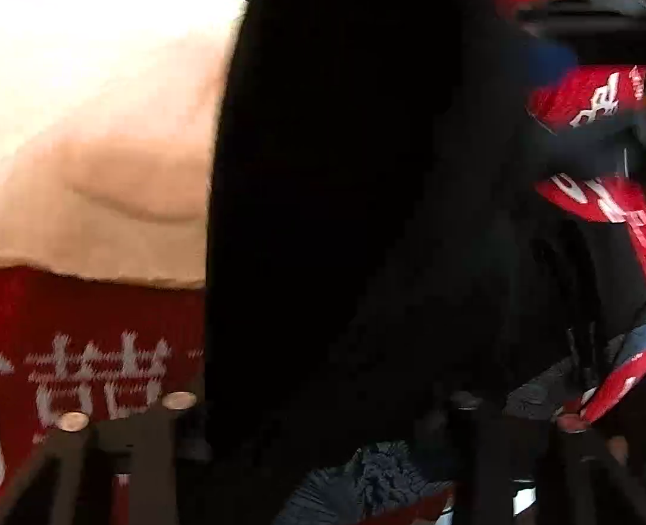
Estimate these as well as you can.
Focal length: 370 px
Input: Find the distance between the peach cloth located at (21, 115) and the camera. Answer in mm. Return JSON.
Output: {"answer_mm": 133}
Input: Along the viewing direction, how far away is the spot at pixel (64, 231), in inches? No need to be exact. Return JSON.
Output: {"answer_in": 5}
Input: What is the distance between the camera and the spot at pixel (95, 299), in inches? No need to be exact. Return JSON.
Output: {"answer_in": 5}
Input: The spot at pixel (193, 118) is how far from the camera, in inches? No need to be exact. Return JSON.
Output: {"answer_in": 8}
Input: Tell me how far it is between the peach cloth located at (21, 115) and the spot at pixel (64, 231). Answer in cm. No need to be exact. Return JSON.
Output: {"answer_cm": 8}
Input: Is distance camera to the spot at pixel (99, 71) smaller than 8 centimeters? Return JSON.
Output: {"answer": false}
